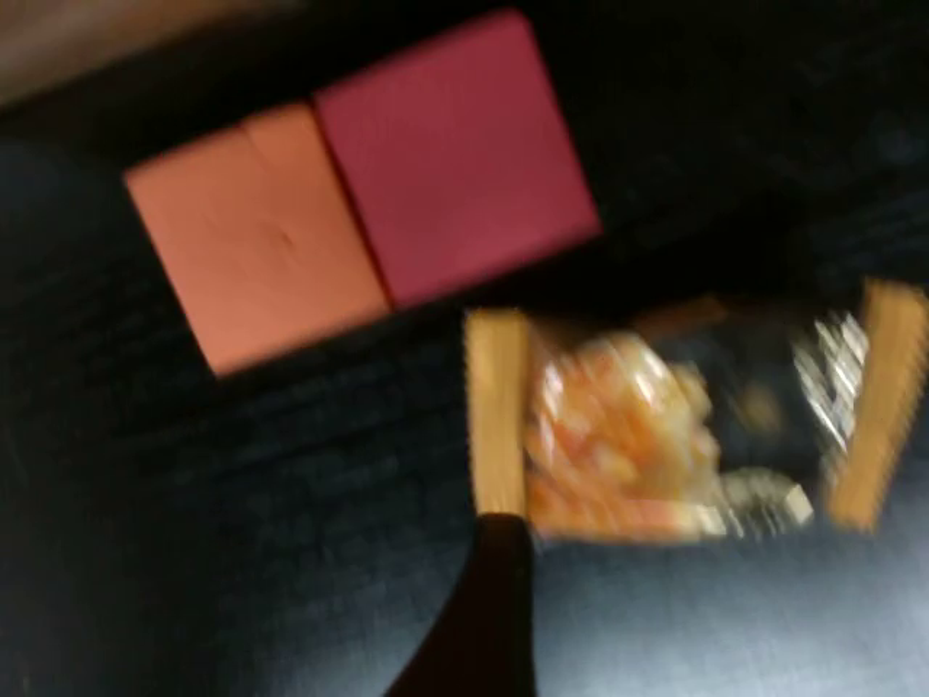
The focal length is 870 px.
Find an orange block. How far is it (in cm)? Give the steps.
Position in the image: (254, 240)
Opposite edges: (214, 136), (298, 345)
Apparent size = sqrt((298 - 214)^2 + (345 - 136)^2) = 225 px
Real size ≈ 4.0 cm
Distance = focal length * real size / apparent size = 870 * 4.0 / 225 = 15.5 cm
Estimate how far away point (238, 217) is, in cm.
16.0
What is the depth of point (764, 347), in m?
0.156
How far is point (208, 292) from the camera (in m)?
0.160
